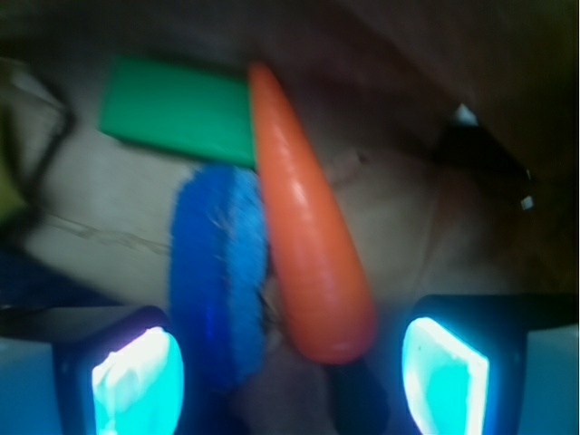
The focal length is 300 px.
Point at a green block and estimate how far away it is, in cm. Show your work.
Location: (164, 106)
Endpoints: (175, 151), (193, 68)
Size in pixels = √((193 − 175)² + (151 − 68)²) = 85 px
Real size ≈ 3.1 cm
Depth = focal length × real size ÷ size in pixels = 300 × 3.1 ÷ 85 = 10.9 cm
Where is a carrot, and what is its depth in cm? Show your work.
Location: (329, 308)
Endpoints: (260, 64), (343, 363)
Size in pixels = √((343 − 260)² + (363 − 64)²) = 310 px
Real size ≈ 9.7 cm
Depth = focal length × real size ÷ size in pixels = 300 × 9.7 ÷ 310 = 9.4 cm
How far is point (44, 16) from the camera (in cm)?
10.7
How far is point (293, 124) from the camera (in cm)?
9.0
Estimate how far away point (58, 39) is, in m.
0.111
